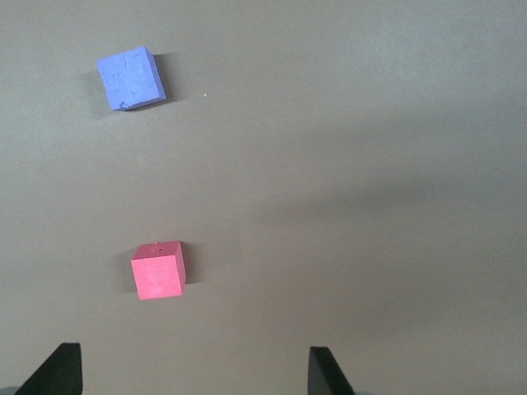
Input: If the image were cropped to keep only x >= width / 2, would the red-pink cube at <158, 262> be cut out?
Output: Yes.
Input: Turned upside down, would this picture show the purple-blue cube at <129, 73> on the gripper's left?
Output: No.
